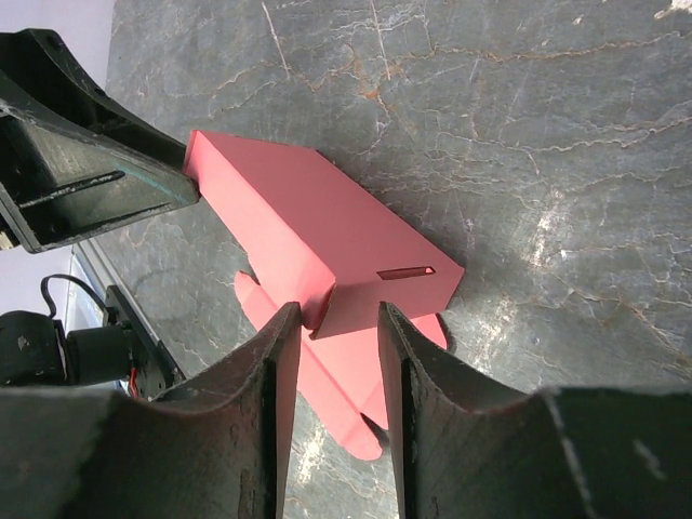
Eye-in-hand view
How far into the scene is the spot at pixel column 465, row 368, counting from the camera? 3.5 inches
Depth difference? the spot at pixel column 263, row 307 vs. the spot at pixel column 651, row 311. 5.9 inches
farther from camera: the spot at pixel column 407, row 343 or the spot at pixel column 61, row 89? the spot at pixel column 61, row 89
